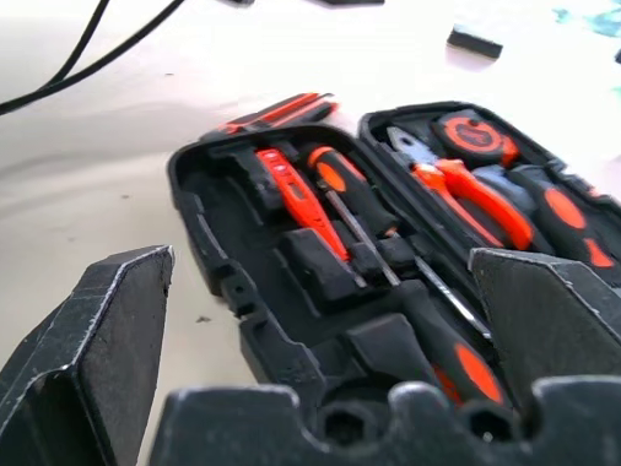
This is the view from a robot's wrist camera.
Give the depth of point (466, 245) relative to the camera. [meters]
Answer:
It's 0.286 meters away.
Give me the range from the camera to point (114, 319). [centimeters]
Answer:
About 6.8 centimeters from the camera.
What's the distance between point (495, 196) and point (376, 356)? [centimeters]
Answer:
That's roughly 16.3 centimeters.
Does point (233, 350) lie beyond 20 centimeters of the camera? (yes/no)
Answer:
yes
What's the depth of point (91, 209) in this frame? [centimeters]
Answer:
The camera is 29.3 centimeters from point (91, 209).
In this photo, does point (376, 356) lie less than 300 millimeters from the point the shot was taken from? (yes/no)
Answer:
yes
